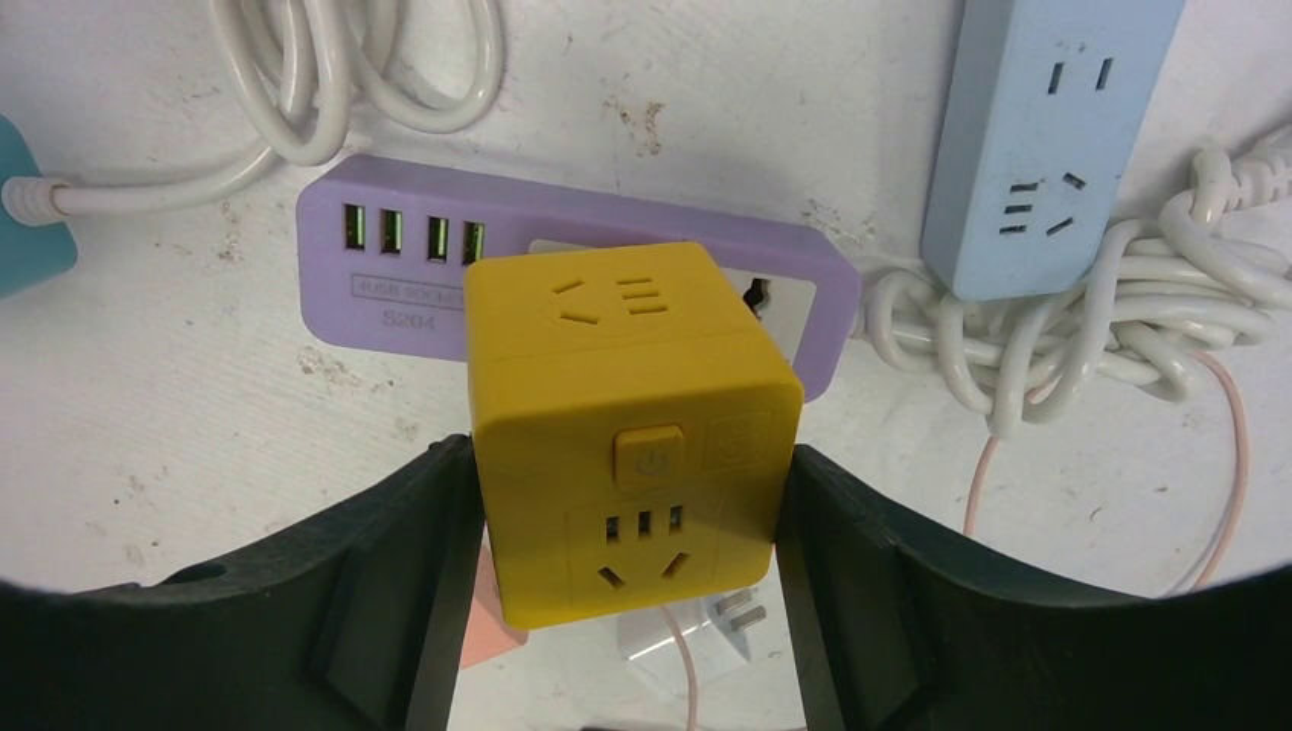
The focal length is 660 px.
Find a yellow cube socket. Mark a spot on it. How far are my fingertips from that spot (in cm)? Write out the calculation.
Where the fingertips would meet: pixel (627, 445), depth ≈ 14.9 cm
Yellow cube socket: pixel (639, 392), depth ≈ 11.1 cm
Ahead = object depth - fingertip depth = 11.1 - 14.9 = -3.8 cm
Right of the fingertips ≈ 0.3 cm
Down from the fingertips ≈ -1.4 cm
Straight-line distance = √(ahead² + right² + down²) = √((-3.8)² + 0.3² + (-1.4)²) = 4.1 cm
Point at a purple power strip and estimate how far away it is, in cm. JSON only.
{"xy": [428, 217], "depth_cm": 17.6}
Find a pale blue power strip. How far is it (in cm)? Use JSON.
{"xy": [38, 250], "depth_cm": 18.9}
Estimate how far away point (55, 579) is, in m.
0.263
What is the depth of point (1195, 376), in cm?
20.3
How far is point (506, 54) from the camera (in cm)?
18.5
